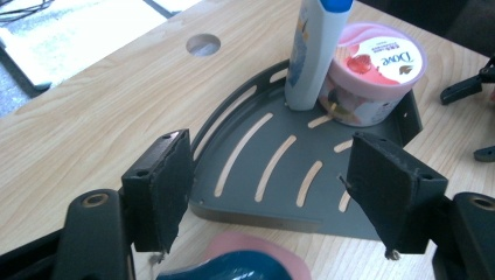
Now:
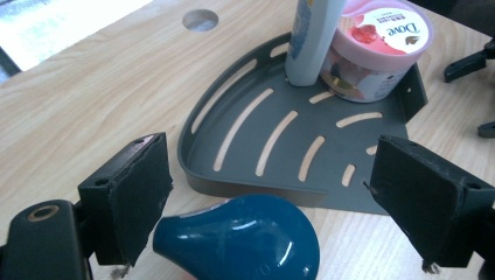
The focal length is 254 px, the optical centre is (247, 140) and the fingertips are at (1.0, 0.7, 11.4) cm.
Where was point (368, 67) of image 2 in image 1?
[363, 95]
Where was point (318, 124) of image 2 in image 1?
[316, 148]
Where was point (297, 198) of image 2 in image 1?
[294, 225]
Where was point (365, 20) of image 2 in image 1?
[361, 50]
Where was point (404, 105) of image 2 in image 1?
[401, 130]
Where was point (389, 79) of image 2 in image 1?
[384, 106]
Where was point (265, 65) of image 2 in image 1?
[265, 90]
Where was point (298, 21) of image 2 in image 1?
[295, 52]
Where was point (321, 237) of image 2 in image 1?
[318, 263]
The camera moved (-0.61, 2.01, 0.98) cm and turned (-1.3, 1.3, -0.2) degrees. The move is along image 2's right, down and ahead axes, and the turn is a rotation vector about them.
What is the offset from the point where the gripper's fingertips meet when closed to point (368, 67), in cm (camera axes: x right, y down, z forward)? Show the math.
Same point in image 1: (363, 95)
Lens distortion: small
Without the rotation = (363, 95) rotated by (1.3, -1.3, 0.2) degrees = (357, 90)
Disparity in y = 90 - 67 = 23 px
Pixels from centre = 90 - 140 = -50 px
Depth = (focal length * move down - pixels from centre * move ahead) / disparity = (254 * 2.01 - (-50) * 0.98) / 23 = (510.54 - (-49)) / 23 = 559.54 / 23 = 24.3 cm
Right of the camera = (x - centre x) * depth / focal length = (368 - 247) * 24.3 / 254 = 11.6 cm
Down from the camera = (y - centre y) * depth / focal length = (67 - 140) * 24.3 / 254 = -7.0 cm
From the fingertips = (right, down, depth) - fingertips = (11.6, -7.0, 24.3) - (1.0, 0.7, 11.4) = (10.6, -7.7, 12.9) cm
If I closed now, would that point be between the fingertips? no
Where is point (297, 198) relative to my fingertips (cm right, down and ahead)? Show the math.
Same point in image 1: (294, 225)
Lens distortion: small
Without the rotation = (294, 225) rotated by (1.3, -1.3, 0.2) degrees = (287, 218)
Disparity in y = 218 - 198 = 20 px
Pixels from centre = 218 - 140 = 78 px
Depth = (focal length * move down - pixels from centre * move ahead) / disparity = (254 * 2.01 - 78 * 0.98) / 20 = (510.54 - 76.44) / 20 = 434.1 / 20 = 21.7 cm
Right of the camera = (x - centre x) * depth / focal length = (297 - 247) * 21.7 / 254 = 4.3 cm
Down from the camera = (y - centre y) * depth / focal length = (198 - 140) * 21.7 / 254 = 5.0 cm
From the fingertips = (right, down, depth) - fingertips = (4.3, 5.0, 21.7) - (1.0, 0.7, 11.4) = (3.3, 4.3, 10.3) cm
If I closed now, would that point be between the fingertips? no
